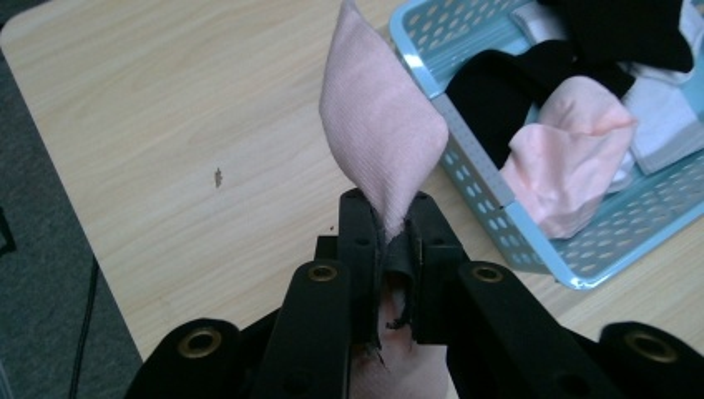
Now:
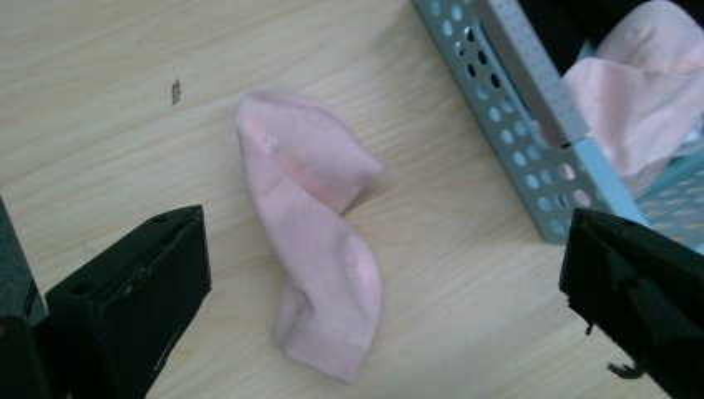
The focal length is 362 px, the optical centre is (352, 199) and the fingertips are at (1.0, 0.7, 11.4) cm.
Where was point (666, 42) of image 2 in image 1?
[584, 111]
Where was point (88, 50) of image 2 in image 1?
[153, 152]
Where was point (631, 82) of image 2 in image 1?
[562, 142]
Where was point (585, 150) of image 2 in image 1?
[513, 210]
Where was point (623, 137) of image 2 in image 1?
[562, 183]
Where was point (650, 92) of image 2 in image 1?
[575, 150]
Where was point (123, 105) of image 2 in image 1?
[181, 191]
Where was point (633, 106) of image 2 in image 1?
[566, 160]
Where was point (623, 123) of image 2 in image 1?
[561, 173]
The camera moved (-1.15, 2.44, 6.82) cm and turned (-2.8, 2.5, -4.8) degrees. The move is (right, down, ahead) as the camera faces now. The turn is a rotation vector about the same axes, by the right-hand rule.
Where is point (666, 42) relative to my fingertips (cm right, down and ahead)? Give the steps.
Same point in image 1: (584, 111)
Lens distortion: small
Without the rotation = (584, 111) rotated by (2.8, -2.5, 4.8) degrees = (572, 114)
Parallax in x = 572 - 666 = -94 px
Pixels from centre = 572 - 352 = 220 px
Depth = (focal length * move right - pixels from centre * move ahead) / parallax = (362 * (-1.15) - 220 * 6.82) / (-94) = (-416.3 - 1500.4) / (-94) = -1916.7 / (-94) = 20.4 cm
Right of the camera ~ 17.9 cm
Down from the camera ~ -9.0 cm
Offset = (right, down, depth) - fingertips = (17.9, -9.0, 20.4) - (1.0, 0.7, 11.4) = (16.9, -9.7, 9.0) cm
Would the fingertips close on that exact spot? no
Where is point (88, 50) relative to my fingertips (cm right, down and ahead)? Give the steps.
Same point in image 1: (153, 152)
Lens distortion: small
Without the rotation = (153, 152) rotated by (2.8, -2.5, 4.8) degrees = (136, 115)
Parallax in y = 115 - 50 = 65 px
Pixels from centre = 115 - 199 = -84 px
Depth = (focal length * move down - pixels from centre * move ahead) / parallax = (362 * 2.44 - (-84) * 6.82) / 65 = (883.28 - (-572.88)) / 65 = 1456.16 / 65 = 22.4 cm
Right of the camera ~ -16.5 cm
Down from the camera ~ -9.4 cm
Offset = (right, down, depth) - fingertips = (-16.5, -9.4, 22.4) - (1.0, 0.7, 11.4) = (-17.5, -10.1, 11.0) cm
Would the fingertips close on that exact spot? no
